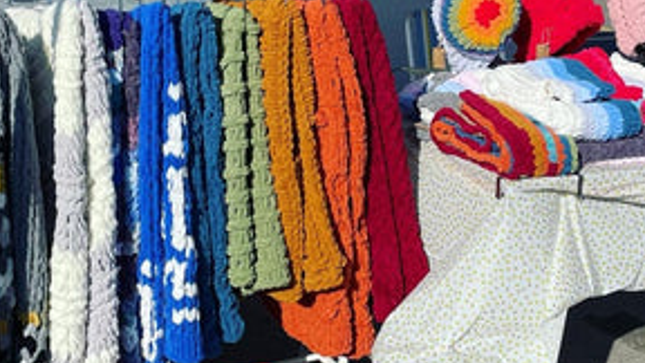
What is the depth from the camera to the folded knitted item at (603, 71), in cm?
339.1
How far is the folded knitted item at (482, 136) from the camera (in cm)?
282.4
